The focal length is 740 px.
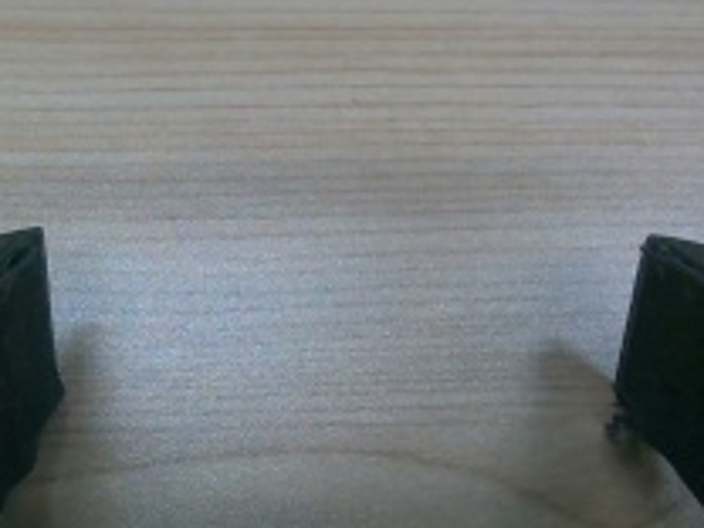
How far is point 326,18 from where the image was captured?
15.4 cm

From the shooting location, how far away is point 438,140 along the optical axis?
145mm

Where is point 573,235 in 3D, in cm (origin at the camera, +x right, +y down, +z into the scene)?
(4.0, -0.5, 14.1)

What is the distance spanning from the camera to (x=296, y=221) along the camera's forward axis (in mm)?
135

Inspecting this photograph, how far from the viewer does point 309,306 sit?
0.424 feet

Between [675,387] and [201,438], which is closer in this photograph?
[675,387]

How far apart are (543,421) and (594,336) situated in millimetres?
18

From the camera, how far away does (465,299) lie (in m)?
0.13

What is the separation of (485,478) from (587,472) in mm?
17

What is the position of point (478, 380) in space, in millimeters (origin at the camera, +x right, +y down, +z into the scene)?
(21, 20, 128)

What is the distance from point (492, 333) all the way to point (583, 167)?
0.04 metres

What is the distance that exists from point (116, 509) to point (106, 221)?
0.05 meters

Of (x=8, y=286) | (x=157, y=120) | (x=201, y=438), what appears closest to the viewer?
(x=8, y=286)

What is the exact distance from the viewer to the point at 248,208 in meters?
0.14

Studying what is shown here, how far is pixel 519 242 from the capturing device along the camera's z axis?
13.9cm

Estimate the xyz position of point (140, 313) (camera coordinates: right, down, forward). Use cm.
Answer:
(-3.7, 0.9, 12.5)

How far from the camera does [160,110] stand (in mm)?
141

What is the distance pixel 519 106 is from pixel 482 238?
31 mm

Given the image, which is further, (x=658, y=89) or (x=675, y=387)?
(x=658, y=89)

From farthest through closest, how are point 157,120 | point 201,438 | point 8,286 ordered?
point 157,120 > point 201,438 > point 8,286

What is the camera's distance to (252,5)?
15.4 centimetres
